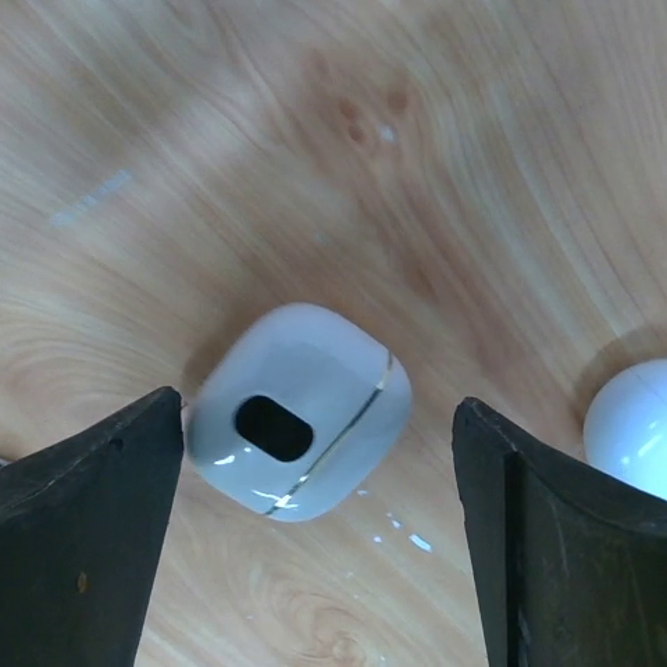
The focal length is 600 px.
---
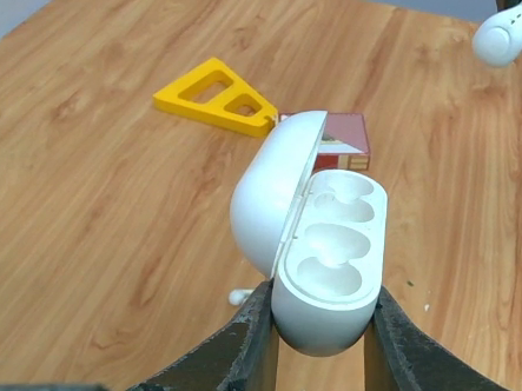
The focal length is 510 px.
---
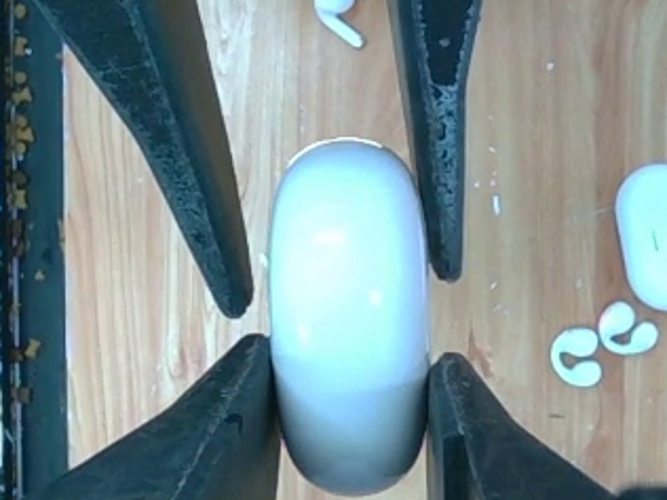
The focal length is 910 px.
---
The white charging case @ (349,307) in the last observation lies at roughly 12.2 cm from the camera.
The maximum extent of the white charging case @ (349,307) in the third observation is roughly 5.2 cm.
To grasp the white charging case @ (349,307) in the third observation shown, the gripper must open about 2.2 cm.
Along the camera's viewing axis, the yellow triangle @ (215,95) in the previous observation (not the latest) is 57.0 cm out.
